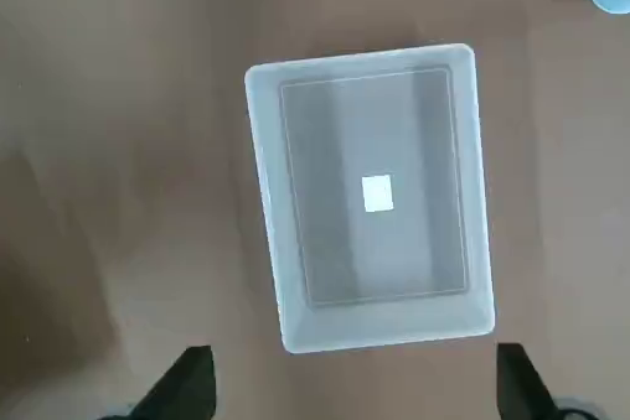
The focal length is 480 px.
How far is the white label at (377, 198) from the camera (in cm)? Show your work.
Real size ≈ 4.5 cm
Edge pixels: (375, 176), (379, 211)
Size in the image = √((379 - 375)² + (211 - 176)²) = 35 px
Distance = focal length · real size / size in the image = 480 · 4.5 / 35 = 61.7 cm
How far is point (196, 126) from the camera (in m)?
0.61
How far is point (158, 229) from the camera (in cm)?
62.6
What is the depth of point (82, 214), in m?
0.62
